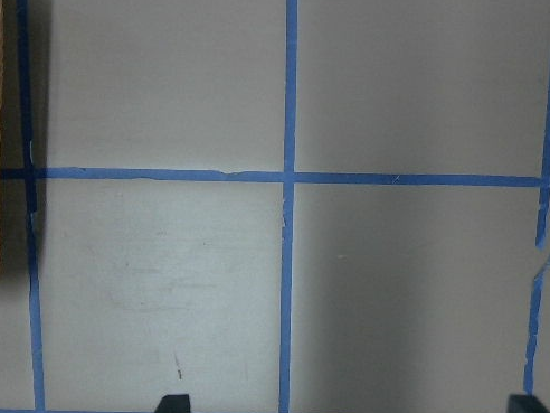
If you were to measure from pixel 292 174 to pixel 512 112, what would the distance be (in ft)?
0.687

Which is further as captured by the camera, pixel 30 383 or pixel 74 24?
pixel 30 383

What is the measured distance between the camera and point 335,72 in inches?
18.52

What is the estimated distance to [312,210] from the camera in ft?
1.587

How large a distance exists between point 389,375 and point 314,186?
0.651ft

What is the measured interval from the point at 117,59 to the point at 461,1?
1.021 ft

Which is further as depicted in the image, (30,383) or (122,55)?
(30,383)

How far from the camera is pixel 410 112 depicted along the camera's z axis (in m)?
0.470

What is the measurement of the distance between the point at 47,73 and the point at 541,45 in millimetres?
446

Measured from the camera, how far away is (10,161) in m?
0.493

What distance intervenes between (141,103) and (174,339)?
224 mm

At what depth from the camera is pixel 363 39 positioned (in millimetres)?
466

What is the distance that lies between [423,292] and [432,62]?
214mm

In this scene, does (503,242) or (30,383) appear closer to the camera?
(503,242)

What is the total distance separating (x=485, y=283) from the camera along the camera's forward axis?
1.583 feet

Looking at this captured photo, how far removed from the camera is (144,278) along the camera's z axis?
498 mm

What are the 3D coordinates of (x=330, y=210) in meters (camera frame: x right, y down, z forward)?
(0.052, 0.004, 0.483)

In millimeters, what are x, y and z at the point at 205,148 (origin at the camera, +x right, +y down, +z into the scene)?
(-64, -53, 483)

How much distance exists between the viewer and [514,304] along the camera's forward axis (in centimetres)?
48.3

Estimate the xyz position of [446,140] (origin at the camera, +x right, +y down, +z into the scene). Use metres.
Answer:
(0.158, -0.061, 0.471)

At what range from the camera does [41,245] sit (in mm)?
499
